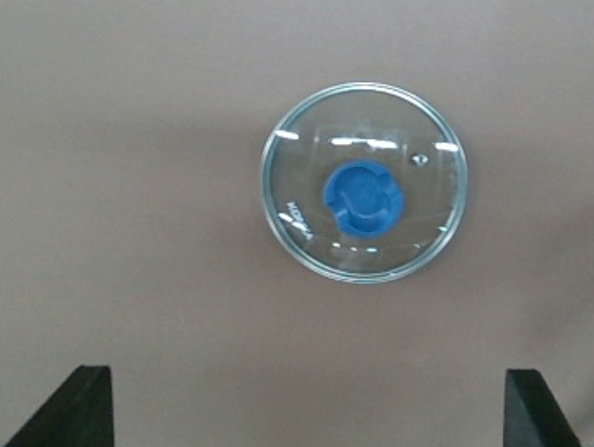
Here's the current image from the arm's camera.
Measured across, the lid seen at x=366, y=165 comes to 17 centimeters.
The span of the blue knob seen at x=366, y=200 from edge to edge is 5 centimeters.
